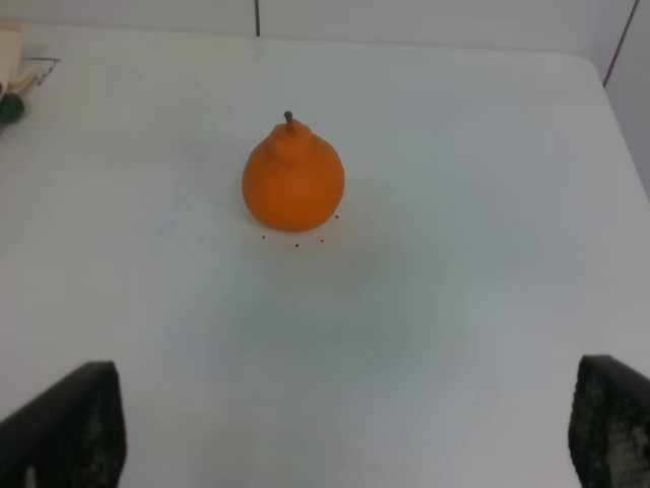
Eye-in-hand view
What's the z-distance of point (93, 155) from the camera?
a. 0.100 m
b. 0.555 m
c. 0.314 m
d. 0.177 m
b
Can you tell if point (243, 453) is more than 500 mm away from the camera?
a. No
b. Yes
a
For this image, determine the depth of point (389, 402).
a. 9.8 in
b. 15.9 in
b
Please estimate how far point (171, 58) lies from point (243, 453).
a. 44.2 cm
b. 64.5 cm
a
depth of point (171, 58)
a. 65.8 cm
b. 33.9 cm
a
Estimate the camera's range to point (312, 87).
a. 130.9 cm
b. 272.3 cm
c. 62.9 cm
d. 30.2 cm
c
